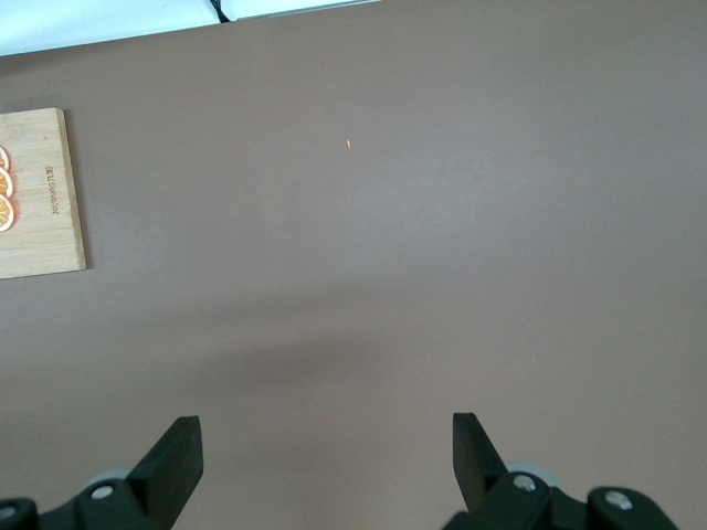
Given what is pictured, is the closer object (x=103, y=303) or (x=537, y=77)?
(x=537, y=77)

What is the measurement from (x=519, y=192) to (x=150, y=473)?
587 mm

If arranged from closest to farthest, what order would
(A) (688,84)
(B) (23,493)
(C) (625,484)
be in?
(A) (688,84), (C) (625,484), (B) (23,493)

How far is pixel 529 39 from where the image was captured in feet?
1.924

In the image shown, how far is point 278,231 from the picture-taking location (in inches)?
24.46

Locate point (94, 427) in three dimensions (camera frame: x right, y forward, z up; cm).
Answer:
(-40.5, 65.5, -24.9)

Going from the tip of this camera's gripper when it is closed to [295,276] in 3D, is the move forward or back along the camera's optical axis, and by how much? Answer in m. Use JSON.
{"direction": "forward", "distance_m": 0.461}

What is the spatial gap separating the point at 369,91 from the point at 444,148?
0.438ft

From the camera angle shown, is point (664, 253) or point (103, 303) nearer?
point (664, 253)

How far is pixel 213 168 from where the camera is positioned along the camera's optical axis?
0.620m

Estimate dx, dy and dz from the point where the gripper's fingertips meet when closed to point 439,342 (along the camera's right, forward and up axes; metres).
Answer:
(0.131, 0.457, -0.051)

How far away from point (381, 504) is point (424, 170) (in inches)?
19.67

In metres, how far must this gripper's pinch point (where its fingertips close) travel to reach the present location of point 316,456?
0.530

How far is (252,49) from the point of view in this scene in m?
0.606

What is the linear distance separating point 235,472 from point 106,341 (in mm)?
279

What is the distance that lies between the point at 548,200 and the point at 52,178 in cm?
71.3

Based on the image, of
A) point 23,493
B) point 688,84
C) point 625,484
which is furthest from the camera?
point 23,493

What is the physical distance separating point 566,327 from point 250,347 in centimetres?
46.1

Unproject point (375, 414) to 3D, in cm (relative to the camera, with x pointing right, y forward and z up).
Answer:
(2.8, 63.2, -21.9)

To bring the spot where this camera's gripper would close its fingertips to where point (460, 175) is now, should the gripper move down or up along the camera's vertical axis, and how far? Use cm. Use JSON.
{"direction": "up", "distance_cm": 19.0}

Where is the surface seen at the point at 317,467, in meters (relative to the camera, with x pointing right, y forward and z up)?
(-0.058, 0.642, -0.303)

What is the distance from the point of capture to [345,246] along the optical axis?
0.618 m

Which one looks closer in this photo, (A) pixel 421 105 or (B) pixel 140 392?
(A) pixel 421 105

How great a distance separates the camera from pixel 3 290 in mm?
645

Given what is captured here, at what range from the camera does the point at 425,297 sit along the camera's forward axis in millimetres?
617

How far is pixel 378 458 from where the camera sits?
2.089 feet

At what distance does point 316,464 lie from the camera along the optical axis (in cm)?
64.2
